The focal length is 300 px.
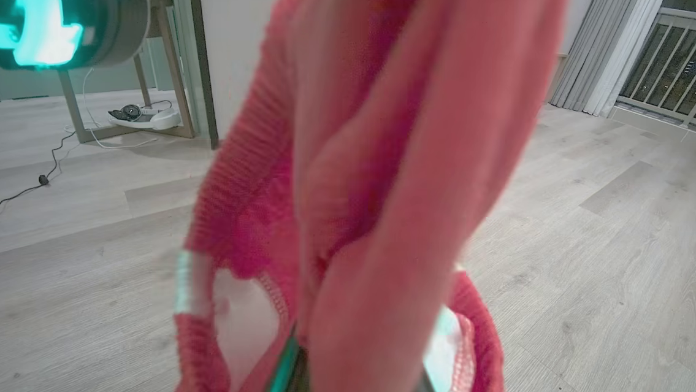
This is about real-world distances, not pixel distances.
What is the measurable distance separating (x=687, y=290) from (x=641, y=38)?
8.713 ft

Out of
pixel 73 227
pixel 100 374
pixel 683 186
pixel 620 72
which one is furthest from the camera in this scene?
pixel 620 72

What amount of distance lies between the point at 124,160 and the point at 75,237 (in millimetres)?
491

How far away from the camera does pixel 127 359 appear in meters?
0.58

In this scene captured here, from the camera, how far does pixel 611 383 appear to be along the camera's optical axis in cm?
64.0

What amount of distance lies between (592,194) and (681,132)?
7.384 feet

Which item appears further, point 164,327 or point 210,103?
point 210,103

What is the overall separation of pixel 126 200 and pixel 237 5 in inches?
32.21

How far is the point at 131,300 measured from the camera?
68.7 centimetres

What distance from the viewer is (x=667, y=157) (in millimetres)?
2185

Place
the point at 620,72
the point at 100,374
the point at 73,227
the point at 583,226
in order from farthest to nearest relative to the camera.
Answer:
the point at 620,72, the point at 583,226, the point at 73,227, the point at 100,374

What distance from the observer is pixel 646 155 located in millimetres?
2133

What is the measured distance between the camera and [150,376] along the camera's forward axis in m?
0.55

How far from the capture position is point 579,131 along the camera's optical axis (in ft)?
7.82

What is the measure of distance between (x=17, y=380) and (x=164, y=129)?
4.006ft

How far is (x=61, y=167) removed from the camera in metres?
1.13

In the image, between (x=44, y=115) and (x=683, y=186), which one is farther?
(x=683, y=186)

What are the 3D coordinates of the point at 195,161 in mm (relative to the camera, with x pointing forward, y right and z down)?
(1277, -639, -143)

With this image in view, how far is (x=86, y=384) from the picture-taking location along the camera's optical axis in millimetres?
528

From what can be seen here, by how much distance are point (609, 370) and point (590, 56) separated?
2997 millimetres

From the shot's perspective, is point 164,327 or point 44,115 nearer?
point 164,327

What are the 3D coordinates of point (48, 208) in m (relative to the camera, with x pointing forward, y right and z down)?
(0.921, -0.934, 0.040)

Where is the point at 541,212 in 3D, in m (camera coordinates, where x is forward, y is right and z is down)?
(1.240, 0.791, 0.068)
